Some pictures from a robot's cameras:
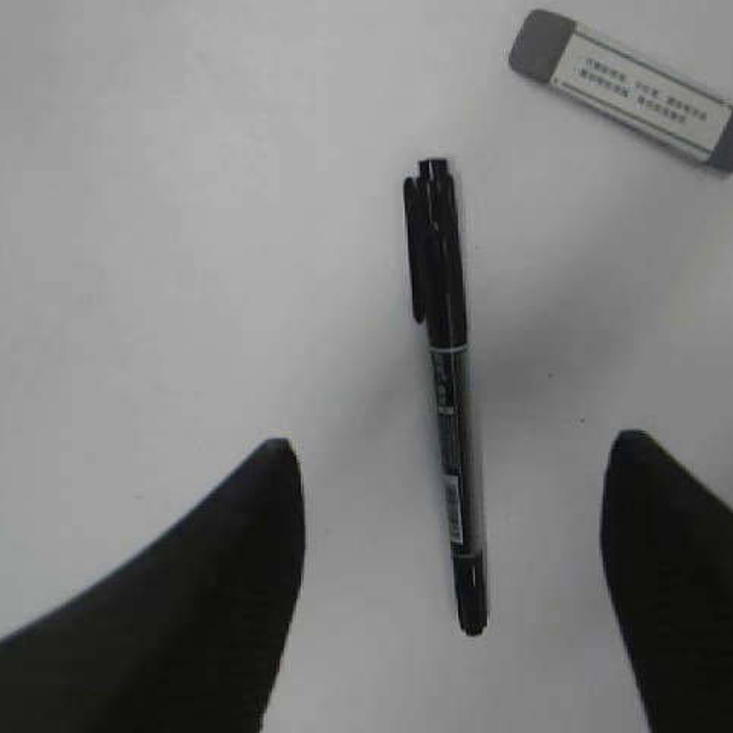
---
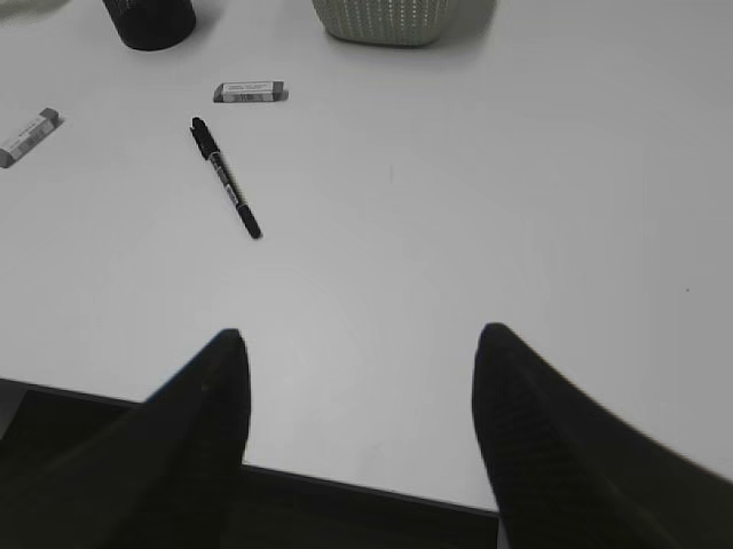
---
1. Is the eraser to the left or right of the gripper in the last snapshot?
Left.
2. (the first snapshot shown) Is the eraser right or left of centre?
Right.
